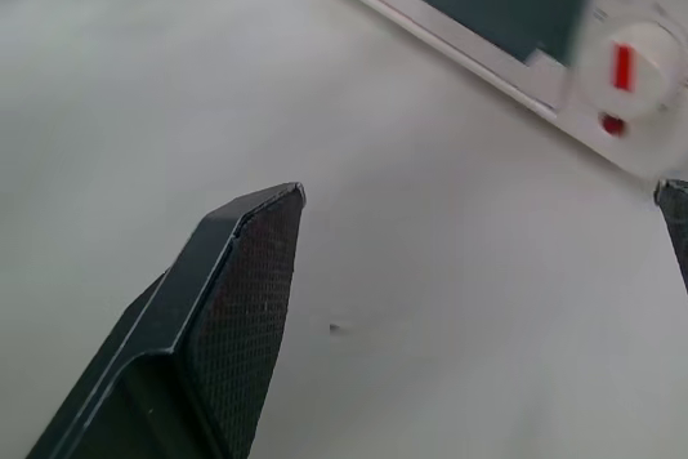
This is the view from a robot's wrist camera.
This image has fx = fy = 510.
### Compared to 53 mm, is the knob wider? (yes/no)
No.

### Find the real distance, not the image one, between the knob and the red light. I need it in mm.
That's roughly 38 mm.

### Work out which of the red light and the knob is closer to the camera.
It's the knob.

